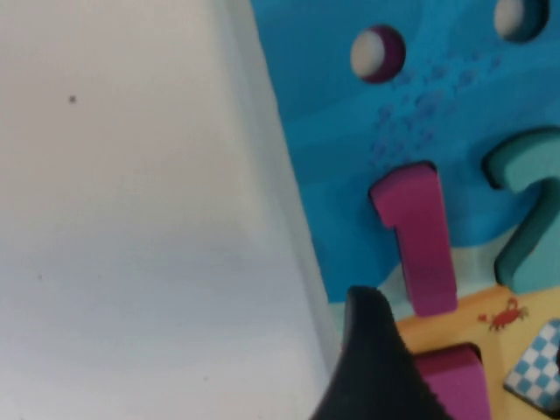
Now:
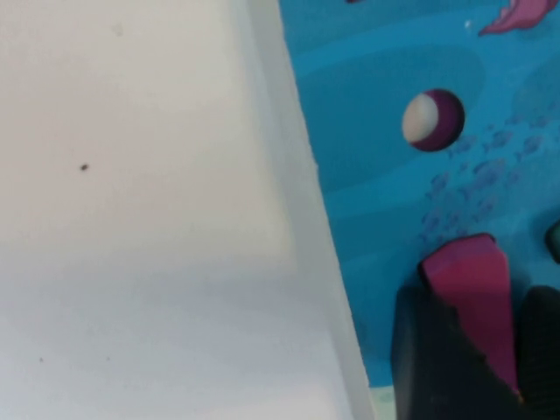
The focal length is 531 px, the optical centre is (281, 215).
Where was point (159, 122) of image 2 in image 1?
[140, 62]
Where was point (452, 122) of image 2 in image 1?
[397, 60]
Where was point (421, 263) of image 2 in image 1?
[370, 188]
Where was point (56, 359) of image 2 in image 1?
[53, 277]
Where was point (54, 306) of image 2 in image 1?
[51, 229]
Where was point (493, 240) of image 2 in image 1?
[434, 167]
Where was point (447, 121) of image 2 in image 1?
[392, 59]
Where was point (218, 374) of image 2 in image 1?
[196, 292]
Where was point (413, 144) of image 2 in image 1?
[362, 78]
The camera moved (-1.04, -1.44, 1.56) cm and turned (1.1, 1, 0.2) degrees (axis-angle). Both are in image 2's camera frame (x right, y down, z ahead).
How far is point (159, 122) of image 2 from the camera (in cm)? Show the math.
Match in image 1: (140, 62)
Lens distortion: small
Without the rotation = (140, 62) rotated by (-1.1, -1, -0.2) degrees = (130, 73)
Disparity in y = 73 - 122 = -49 px
Pixels from centre = 73 - 215 = -142 px
Depth = (focal length * move down - pixels from centre * move ahead) / disparity = (531 * (-1.44) - (-142) * 1.56) / (-49) = (-764.64 - (-221.52)) / (-49) = -543.12 / (-49) = 11.1 cm
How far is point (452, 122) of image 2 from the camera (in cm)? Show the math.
Match in image 1: (397, 60)
Lens distortion: small
Without the rotation = (397, 60) rotated by (-1.1, -1, -0.2) degrees = (386, 71)
Disparity in x = 386 - 452 = -66 px
Pixels from centre = 386 - 281 = 105 px
Depth = (focal length * move right - pixels from centre * move ahead) / disparity = (531 * (-1.04) - 105 * 1.56) / (-66) = (-552.24 - 163.8) / (-66) = -716.04 / (-66) = 10.8 cm
